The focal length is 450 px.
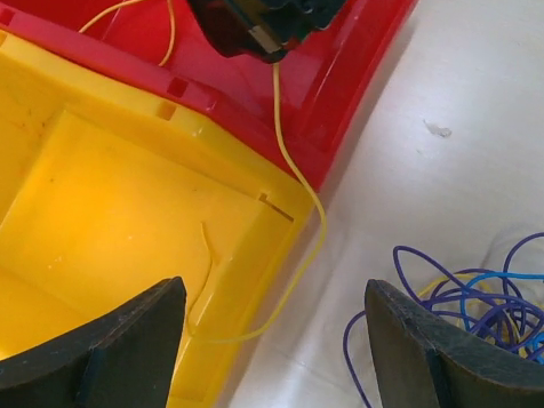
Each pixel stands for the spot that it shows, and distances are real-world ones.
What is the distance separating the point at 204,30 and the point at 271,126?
0.212ft

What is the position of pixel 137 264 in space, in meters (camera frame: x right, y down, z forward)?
(-0.074, 0.034, 0.247)

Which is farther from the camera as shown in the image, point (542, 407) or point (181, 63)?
point (181, 63)

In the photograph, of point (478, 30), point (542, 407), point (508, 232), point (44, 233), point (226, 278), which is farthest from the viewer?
point (44, 233)

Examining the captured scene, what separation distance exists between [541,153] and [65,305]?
0.263 meters

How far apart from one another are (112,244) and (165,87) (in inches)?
4.38

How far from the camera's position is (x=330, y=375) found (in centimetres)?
21.5

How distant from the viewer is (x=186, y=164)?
0.794 feet

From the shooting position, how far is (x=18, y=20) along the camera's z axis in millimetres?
200

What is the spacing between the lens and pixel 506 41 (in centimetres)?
23.5

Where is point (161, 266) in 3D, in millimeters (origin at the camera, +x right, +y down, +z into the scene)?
(-60, 34, 244)

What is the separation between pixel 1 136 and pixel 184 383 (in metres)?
0.164

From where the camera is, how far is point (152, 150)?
255mm

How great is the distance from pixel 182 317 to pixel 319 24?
10.0cm

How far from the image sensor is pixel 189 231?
24.5 centimetres

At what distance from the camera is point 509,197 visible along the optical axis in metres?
0.217

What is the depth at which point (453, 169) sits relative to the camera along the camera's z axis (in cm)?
22.6

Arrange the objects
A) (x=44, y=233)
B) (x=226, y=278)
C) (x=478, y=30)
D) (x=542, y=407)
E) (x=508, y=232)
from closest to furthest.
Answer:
(x=542, y=407) < (x=226, y=278) < (x=508, y=232) < (x=478, y=30) < (x=44, y=233)

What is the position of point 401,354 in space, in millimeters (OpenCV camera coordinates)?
(30, 35, 100)

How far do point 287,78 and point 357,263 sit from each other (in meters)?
0.109

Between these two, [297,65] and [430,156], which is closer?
[430,156]

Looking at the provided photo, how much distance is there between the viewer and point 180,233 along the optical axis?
0.806ft
